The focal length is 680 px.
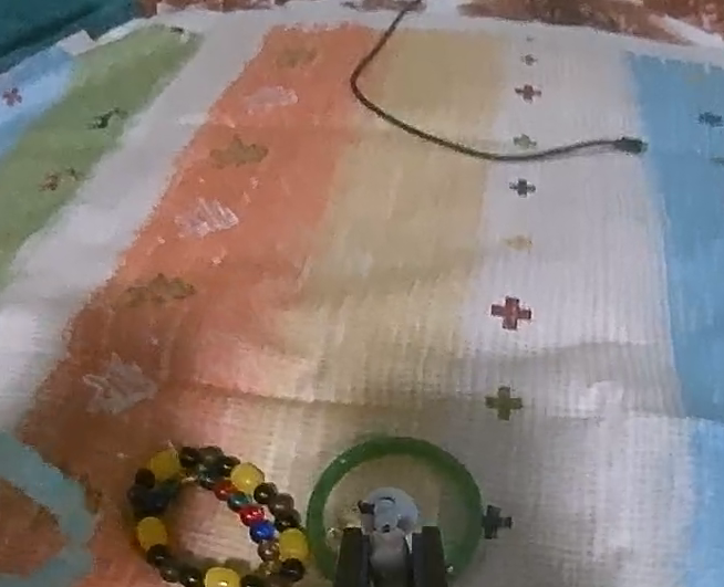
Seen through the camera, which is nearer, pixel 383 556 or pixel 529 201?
pixel 383 556

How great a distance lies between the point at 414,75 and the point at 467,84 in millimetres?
43

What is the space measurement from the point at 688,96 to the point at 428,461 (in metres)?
0.389

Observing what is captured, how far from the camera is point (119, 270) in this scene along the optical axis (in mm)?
389

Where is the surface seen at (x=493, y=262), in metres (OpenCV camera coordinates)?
(0.071, -0.018, 0.366)

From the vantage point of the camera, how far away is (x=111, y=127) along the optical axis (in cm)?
51.5

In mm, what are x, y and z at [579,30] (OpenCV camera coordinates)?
(196, -251, 579)

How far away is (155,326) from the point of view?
354 millimetres

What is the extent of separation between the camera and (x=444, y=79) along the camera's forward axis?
514 millimetres

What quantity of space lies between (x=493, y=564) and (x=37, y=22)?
717 millimetres

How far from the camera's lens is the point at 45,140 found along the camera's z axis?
52.0 cm

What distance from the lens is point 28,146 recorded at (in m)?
0.520

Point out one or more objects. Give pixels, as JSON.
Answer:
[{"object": "green bangle", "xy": [404, 447]}, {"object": "multicoloured bead bracelet", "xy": [218, 526]}]

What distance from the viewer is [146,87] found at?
1.819ft

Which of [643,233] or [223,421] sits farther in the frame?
[643,233]

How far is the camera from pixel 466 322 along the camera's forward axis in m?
0.336

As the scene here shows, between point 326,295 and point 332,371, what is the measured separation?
0.052 metres

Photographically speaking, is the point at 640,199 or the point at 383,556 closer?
the point at 383,556
